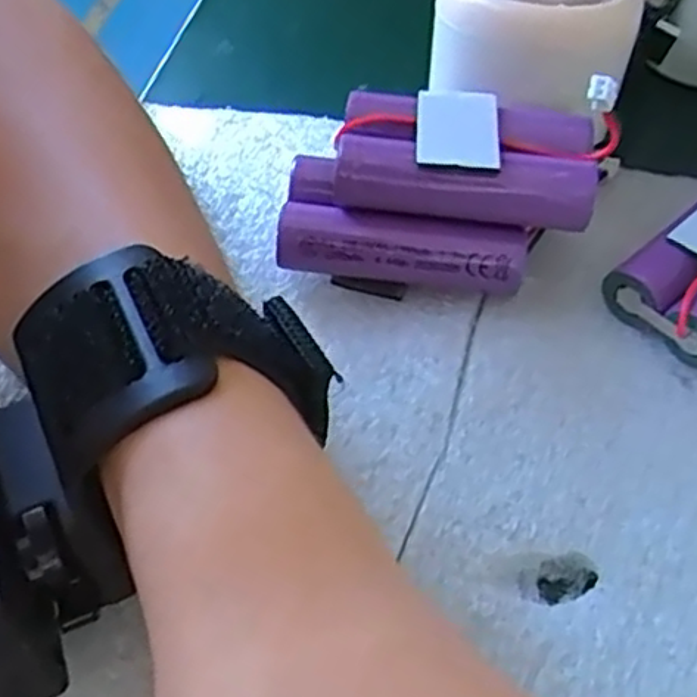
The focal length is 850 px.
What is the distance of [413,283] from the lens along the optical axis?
22.8 centimetres

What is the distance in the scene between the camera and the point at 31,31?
22.8cm

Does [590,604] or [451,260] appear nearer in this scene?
[590,604]

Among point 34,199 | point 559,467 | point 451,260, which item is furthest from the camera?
point 451,260

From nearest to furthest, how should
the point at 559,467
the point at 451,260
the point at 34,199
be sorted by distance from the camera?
the point at 34,199
the point at 559,467
the point at 451,260

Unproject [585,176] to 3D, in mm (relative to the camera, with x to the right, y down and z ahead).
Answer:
(60, -43, 214)

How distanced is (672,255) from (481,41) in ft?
0.250

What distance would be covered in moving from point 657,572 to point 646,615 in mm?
10

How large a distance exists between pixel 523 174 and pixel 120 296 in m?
0.114

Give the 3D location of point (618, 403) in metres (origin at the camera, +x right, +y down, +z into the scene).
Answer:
(0.068, 0.014, 0.214)

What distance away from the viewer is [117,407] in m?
0.136

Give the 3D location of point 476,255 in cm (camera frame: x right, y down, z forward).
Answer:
(3.3, -2.4, 22.0)

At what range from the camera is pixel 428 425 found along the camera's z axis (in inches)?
8.23

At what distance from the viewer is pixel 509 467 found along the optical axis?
202 millimetres

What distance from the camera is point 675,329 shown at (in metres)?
0.213

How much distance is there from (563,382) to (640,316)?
1.11 inches

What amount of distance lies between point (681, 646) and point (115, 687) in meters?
0.118

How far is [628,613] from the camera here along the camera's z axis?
18.3 centimetres

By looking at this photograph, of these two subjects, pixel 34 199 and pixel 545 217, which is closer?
pixel 34 199

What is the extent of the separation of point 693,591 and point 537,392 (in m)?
0.059

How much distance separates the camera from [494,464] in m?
0.203

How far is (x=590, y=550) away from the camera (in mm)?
191

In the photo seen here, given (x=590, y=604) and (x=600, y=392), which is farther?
(x=600, y=392)
